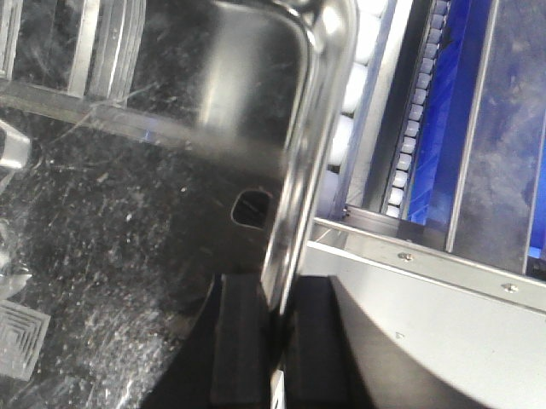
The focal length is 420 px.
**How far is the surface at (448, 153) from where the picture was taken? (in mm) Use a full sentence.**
The distance between the lens and the surface at (448, 153) is 258 mm.

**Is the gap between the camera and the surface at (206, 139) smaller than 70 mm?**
No.

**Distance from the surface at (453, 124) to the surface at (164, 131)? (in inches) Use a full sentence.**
Going straight from the surface at (164, 131) to the surface at (453, 124) covers 7.2 in.

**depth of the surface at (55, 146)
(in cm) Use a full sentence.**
Looking through the camera, the surface at (55, 146) is about 16.4 cm away.

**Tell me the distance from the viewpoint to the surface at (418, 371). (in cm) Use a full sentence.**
The surface at (418, 371) sits 7.2 cm from the camera.

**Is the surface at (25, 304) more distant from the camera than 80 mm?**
Yes.

